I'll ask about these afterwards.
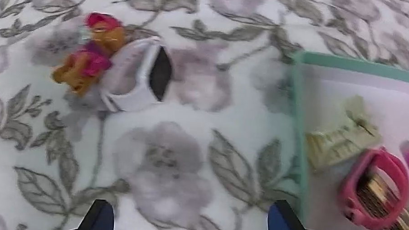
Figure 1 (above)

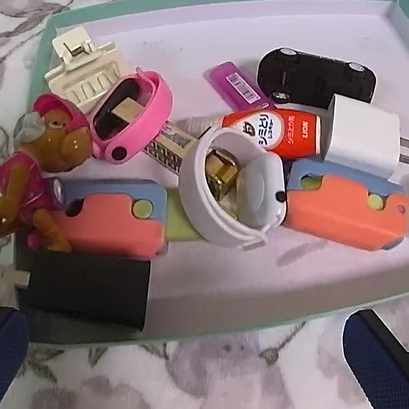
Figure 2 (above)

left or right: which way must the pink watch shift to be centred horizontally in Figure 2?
Right.
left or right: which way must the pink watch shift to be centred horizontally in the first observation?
Left.
